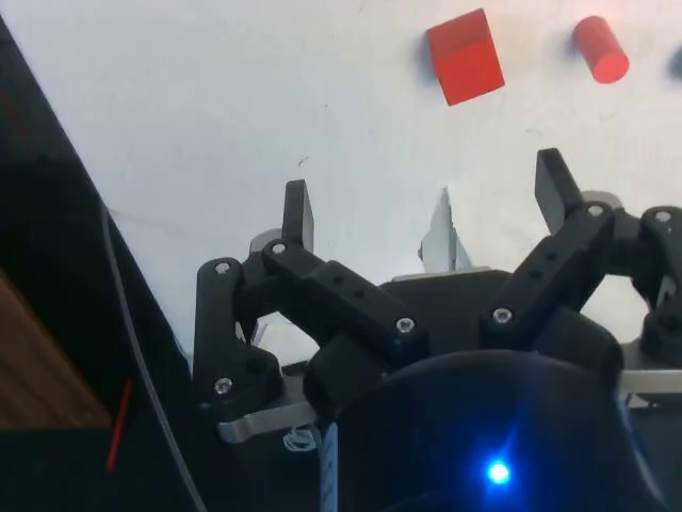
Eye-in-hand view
Q: In the actual world, the spot at [151, 19] is how far from the spot at [423, 144]? [millimeters]
A: 273 mm
Q: Of the spot at [587, 24] and the spot at [93, 400], which lies nearer to the camera?
A: the spot at [587, 24]
Q: For this image, determine the depth of the spot at [288, 334]. [millimeters]
A: 890 mm
Q: Say which is nearer to the lens: the spot at [108, 155] or the spot at [487, 18].
A: the spot at [487, 18]
Q: How far do you reckon the spot at [108, 155] is from the spot at [93, 400]? [millimeters]
A: 579 mm
Q: Give me the depth of the spot at [151, 19]. [millimeters]
A: 551 mm
Q: Give me the depth of the spot at [423, 144]. [millimeters]
A: 645 mm
